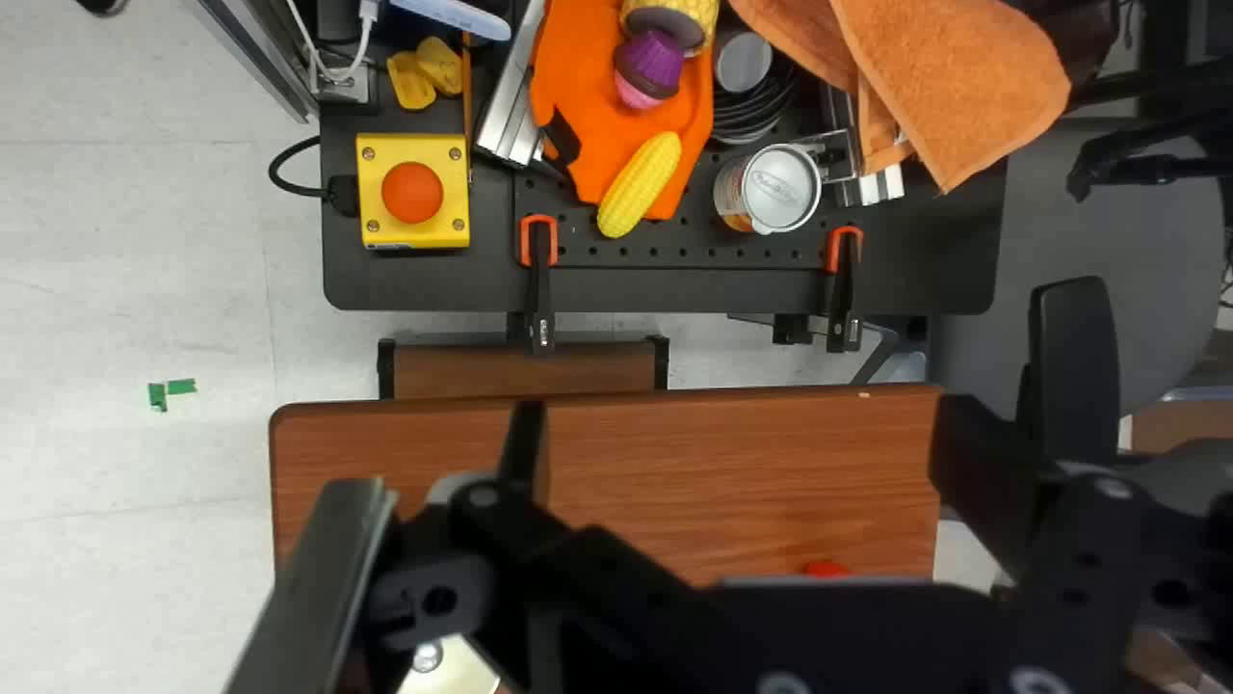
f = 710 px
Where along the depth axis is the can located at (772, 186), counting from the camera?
I'd estimate 53.9 centimeters.
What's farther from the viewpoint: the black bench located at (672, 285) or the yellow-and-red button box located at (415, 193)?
It's the black bench.
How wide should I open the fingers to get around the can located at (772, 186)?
I'd estimate 8.5 centimeters.
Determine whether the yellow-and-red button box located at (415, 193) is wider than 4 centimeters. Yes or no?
Yes.
